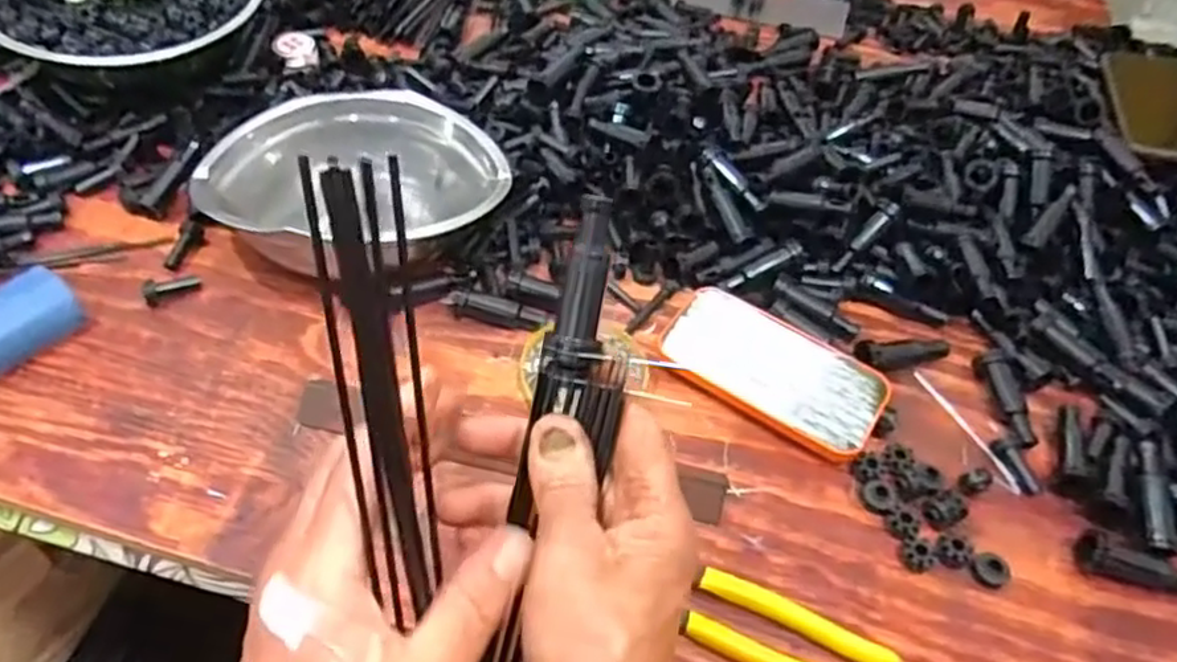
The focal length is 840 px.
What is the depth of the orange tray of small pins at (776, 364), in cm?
56.5
